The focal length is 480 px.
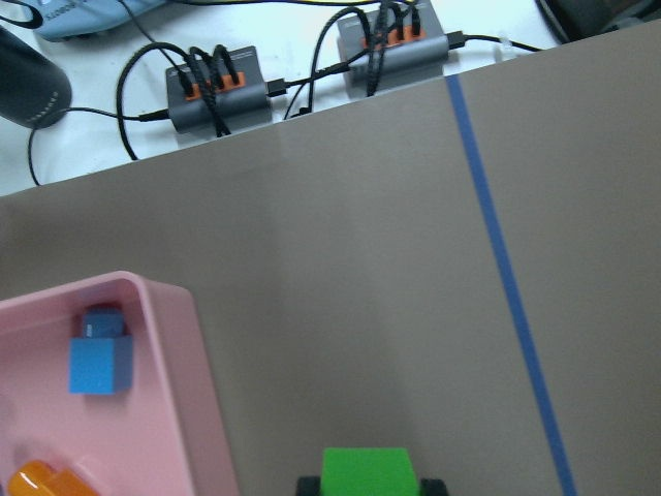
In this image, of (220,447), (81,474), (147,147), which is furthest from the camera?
(147,147)

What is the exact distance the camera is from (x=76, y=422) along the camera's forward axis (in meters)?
0.357

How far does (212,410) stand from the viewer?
1.089ft

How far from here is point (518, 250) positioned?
1.159 ft

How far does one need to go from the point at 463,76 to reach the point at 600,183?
13.0 centimetres

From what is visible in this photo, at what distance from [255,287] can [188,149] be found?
119 mm

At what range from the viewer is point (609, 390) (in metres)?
0.343

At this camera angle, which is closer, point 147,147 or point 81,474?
point 81,474

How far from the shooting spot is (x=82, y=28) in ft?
1.510

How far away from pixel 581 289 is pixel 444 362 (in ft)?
0.373

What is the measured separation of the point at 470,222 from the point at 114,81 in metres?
0.381

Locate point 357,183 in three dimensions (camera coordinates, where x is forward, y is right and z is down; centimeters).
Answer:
(36.2, 2.0, -4.8)

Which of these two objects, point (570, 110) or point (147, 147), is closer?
point (570, 110)

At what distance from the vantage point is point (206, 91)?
1.249ft

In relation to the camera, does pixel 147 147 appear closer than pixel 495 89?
No

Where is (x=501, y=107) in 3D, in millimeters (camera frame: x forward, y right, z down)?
(362, 128, -105)

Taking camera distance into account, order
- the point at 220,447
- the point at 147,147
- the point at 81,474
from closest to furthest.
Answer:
the point at 220,447, the point at 81,474, the point at 147,147

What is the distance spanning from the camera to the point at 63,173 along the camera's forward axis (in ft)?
1.574

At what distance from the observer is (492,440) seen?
343 mm

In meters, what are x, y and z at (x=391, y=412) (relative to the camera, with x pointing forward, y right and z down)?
(0.348, 0.044, 0.121)

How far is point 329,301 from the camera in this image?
0.356 metres

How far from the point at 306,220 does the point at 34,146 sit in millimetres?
319

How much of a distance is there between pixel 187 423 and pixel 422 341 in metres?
0.172
